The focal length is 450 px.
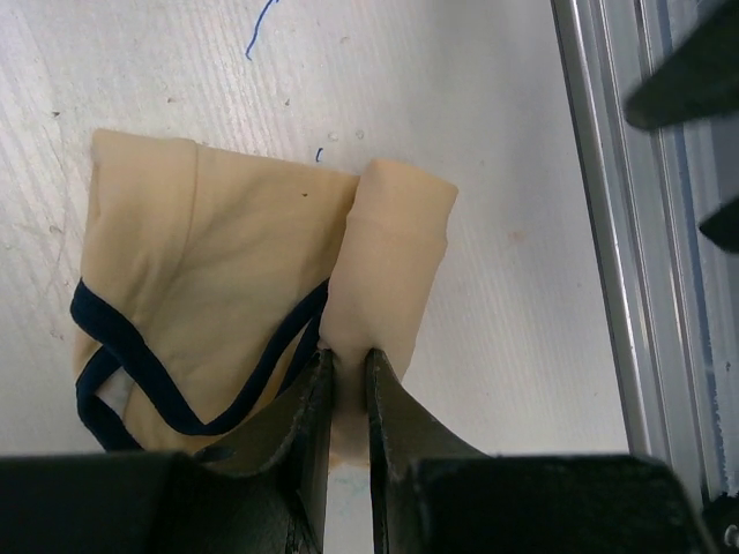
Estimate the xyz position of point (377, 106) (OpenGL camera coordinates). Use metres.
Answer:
(0.000, 0.064, -0.166)

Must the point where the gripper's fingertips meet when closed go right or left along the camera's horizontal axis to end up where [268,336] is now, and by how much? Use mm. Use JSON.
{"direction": "left", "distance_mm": 27}

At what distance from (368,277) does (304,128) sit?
0.06m

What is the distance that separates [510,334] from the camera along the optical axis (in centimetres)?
20.2

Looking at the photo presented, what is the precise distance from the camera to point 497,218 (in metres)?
0.20

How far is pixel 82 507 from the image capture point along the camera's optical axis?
0.03m

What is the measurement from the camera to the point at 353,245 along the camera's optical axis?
14.1 cm

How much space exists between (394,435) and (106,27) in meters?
0.14

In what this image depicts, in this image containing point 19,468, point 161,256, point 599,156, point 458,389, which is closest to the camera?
point 19,468

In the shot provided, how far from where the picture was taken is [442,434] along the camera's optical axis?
0.08m

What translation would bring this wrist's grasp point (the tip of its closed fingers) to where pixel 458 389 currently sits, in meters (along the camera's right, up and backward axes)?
(0.043, -0.022, -0.043)

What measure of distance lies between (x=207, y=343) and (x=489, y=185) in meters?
0.13

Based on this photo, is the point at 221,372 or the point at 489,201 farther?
the point at 489,201

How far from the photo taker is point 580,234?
21.8 centimetres

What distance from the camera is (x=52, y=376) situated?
0.13 metres

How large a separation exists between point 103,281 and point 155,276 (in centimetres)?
1.3

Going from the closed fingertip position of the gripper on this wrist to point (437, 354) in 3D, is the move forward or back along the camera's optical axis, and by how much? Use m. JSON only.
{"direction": "forward", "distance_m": 0.037}

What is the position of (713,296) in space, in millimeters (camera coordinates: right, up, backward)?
(200, -9, -265)

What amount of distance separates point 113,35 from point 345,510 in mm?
176

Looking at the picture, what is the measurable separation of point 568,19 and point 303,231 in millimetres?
164

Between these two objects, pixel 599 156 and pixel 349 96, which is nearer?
pixel 349 96

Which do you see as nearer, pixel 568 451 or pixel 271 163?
pixel 271 163

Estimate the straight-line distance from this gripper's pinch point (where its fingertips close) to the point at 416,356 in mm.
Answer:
40

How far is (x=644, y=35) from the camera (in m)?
0.23

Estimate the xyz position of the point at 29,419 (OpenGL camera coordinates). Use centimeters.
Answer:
(-9.8, -3.9, -12.5)

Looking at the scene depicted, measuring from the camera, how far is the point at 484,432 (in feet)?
0.65

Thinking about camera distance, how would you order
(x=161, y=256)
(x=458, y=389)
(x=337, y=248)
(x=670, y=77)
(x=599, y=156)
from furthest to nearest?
1. (x=599, y=156)
2. (x=458, y=389)
3. (x=337, y=248)
4. (x=161, y=256)
5. (x=670, y=77)
